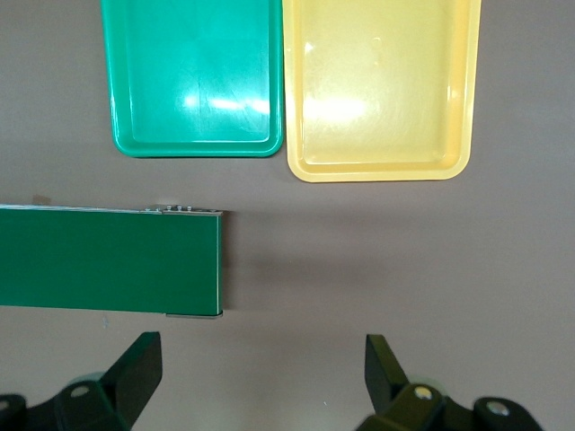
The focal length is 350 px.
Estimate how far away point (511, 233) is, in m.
0.544
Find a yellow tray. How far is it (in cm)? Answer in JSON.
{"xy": [380, 71], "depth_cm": 50.6}
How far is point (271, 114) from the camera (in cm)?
51.8
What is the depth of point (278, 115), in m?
0.509
